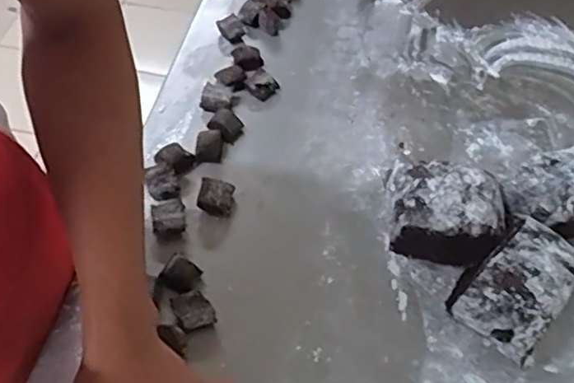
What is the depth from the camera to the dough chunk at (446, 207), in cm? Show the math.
Edge pixels: (390, 213), (507, 213)
Physical span across the view ≈ 11.5 cm
Span in pixels = 507 - 390 = 117 px
Focal length ≈ 600 px
Depth = focal length * physical span / span in pixels = 600 * 11.5 / 117 = 59.0 cm
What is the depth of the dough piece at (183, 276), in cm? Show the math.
Edge pixels: (165, 264), (196, 286)
Physical span across the view ≈ 3.4 cm
Span in pixels = sqrt((196 - 165)^2 + (286 - 264)^2) = 38 px
Depth = focal length * physical span / span in pixels = 600 * 3.4 / 38 = 53.7 cm
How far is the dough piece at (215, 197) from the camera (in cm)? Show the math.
Edge pixels: (198, 194), (234, 204)
Physical span across the view ≈ 3.8 cm
Span in pixels = sqrt((234 - 198)^2 + (204 - 194)^2) = 37 px
Depth = focal length * physical span / span in pixels = 600 * 3.8 / 37 = 61.6 cm
